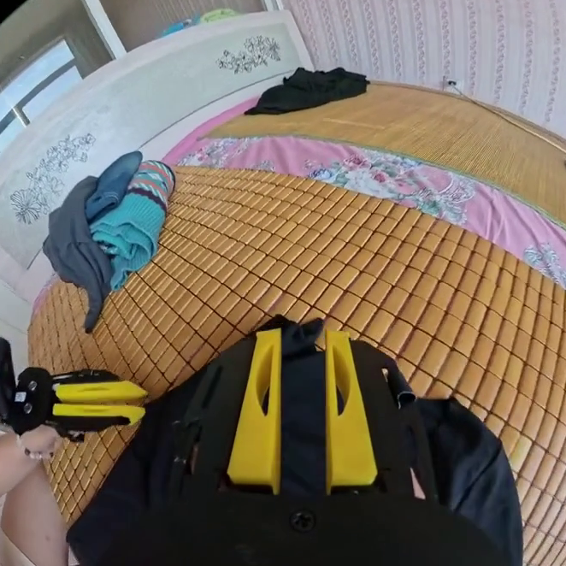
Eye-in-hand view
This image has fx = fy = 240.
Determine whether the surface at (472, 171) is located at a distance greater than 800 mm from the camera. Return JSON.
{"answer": false}
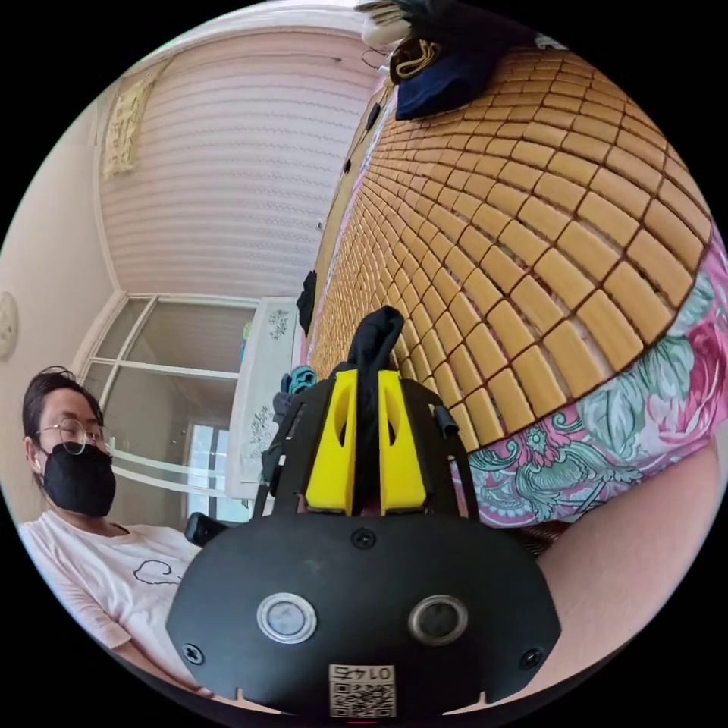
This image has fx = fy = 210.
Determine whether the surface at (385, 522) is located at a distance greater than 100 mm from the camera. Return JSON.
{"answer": false}
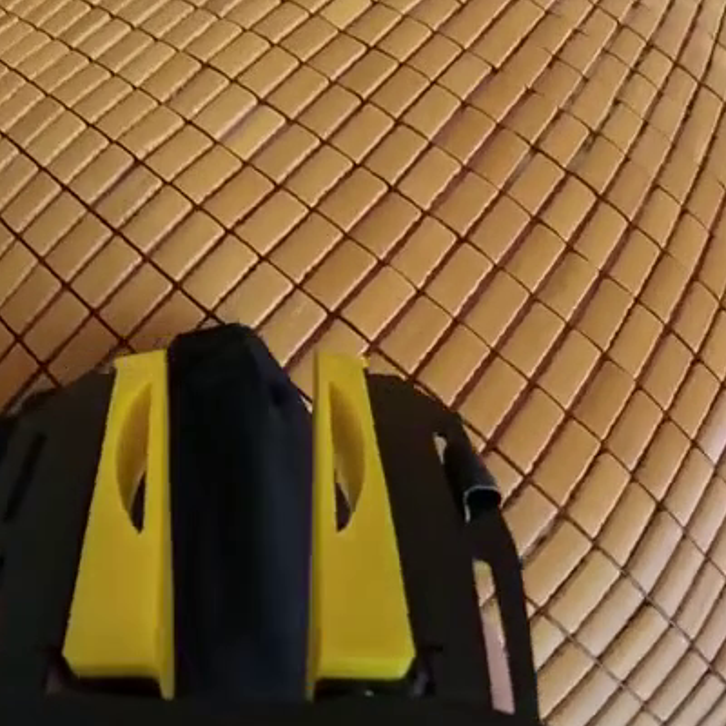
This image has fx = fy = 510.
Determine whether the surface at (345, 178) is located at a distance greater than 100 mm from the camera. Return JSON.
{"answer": true}
